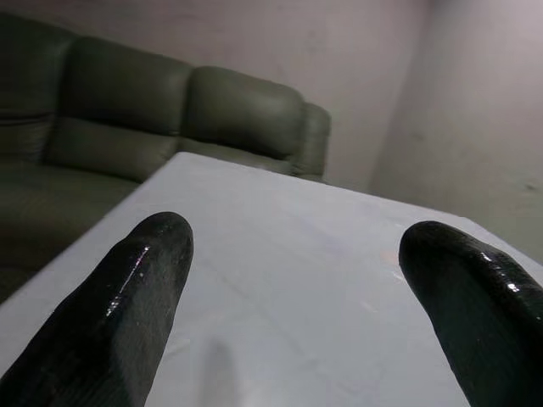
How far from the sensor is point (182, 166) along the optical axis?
709 millimetres

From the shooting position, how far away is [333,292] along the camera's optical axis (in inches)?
14.49

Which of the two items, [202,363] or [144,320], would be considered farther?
[202,363]

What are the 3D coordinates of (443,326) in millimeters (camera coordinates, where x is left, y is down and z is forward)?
(-40, 30, 83)

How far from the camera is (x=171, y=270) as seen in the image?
0.085m

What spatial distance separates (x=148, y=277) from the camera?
7.1 cm

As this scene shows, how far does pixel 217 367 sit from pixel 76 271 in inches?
5.90

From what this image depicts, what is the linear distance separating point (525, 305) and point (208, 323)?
0.240 m

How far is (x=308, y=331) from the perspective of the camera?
0.963ft

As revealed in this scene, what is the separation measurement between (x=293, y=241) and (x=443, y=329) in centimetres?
39.9

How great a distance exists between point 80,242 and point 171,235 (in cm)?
29.1

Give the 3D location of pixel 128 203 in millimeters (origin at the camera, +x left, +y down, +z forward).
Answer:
(196, 1, 454)

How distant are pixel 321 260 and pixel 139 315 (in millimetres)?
386

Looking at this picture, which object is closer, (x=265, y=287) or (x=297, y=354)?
(x=297, y=354)

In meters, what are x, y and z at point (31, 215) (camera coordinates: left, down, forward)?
(0.702, 0.040, 0.978)

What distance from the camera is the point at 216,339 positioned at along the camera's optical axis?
0.834 ft

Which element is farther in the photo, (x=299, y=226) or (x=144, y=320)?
(x=299, y=226)

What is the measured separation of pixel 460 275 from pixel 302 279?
31.0 cm

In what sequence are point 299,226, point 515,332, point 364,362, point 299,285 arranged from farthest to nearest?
point 299,226 > point 299,285 > point 364,362 > point 515,332

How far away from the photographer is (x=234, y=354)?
0.800ft

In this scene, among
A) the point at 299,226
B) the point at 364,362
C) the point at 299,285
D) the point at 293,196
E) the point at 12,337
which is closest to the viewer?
the point at 12,337

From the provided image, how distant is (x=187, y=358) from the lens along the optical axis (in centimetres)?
22.9

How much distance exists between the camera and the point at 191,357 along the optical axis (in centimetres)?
23.1
